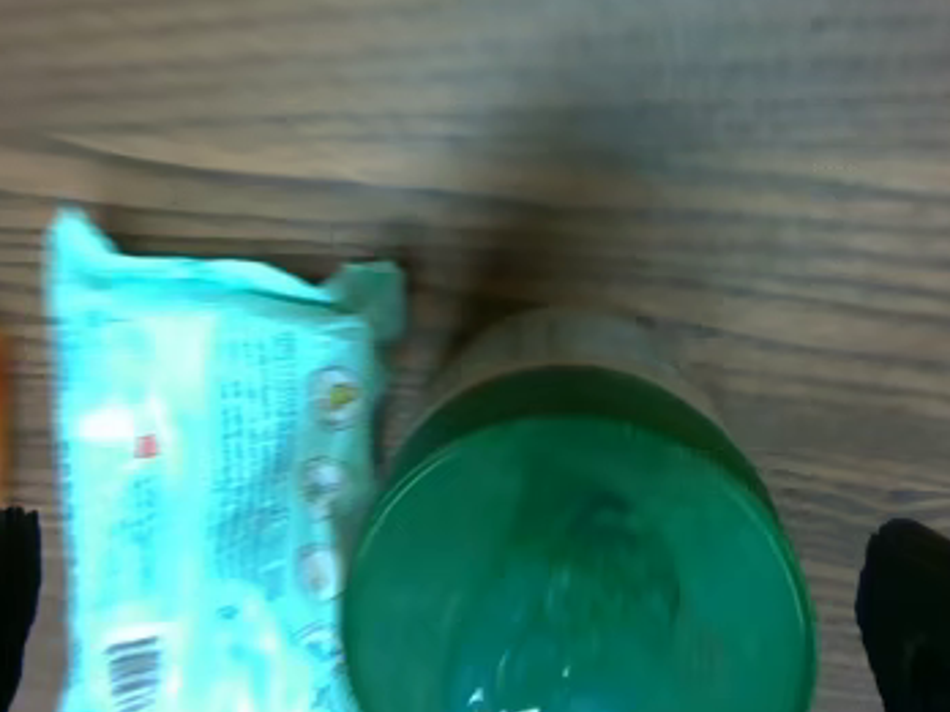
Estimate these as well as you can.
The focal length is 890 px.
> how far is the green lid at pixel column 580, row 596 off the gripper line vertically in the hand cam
0.015 m down
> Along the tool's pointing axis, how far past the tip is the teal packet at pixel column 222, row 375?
0.081 m
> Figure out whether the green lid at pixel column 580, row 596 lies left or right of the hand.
right
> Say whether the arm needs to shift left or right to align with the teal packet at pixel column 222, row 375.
left
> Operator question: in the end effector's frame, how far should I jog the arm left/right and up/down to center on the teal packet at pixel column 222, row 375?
0.048 m left and 0.030 m down
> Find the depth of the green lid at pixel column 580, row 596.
0.110 m
